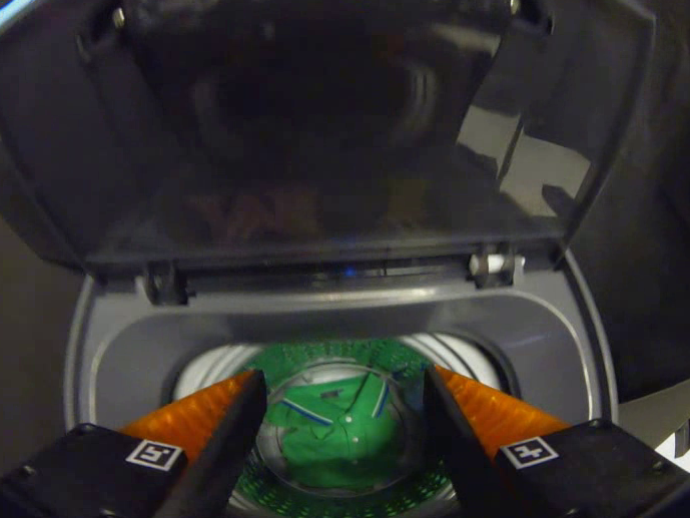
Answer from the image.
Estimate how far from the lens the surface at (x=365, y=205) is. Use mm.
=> Depth: 229 millimeters.
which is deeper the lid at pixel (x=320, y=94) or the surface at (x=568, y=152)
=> Farther: the surface at (x=568, y=152)
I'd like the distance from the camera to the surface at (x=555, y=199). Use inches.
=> Roughly 9.2 inches from the viewpoint.
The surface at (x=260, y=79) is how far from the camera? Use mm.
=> It's about 146 millimeters away.
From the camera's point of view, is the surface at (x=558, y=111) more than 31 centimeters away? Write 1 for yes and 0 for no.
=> 0
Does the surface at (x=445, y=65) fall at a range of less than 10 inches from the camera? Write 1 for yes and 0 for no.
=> 1
